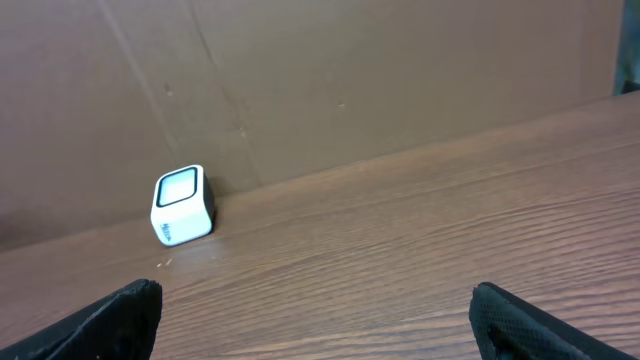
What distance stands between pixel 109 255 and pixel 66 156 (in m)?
0.244

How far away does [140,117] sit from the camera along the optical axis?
61.2 centimetres

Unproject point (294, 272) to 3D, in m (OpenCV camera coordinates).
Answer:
(-0.028, 0.114, 0.395)

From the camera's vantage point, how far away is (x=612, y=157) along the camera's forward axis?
0.417 m

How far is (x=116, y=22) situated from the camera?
1.772 ft

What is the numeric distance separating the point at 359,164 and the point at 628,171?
37.4cm

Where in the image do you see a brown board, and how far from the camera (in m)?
[349,81], 0.565 m

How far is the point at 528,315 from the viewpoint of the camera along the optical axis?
71 mm

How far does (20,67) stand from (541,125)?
92.7cm

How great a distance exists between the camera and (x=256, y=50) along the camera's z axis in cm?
55.0

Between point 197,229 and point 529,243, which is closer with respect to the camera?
point 529,243

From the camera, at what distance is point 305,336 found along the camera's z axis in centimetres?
30.8

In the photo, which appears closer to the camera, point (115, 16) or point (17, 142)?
point (115, 16)

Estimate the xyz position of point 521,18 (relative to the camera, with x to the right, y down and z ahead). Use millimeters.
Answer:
(324, -254, 509)

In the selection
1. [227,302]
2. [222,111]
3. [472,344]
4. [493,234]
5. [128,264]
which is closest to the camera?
[472,344]

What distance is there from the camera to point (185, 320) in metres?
0.374

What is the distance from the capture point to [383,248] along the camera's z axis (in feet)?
1.268

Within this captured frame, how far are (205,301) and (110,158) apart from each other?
430mm
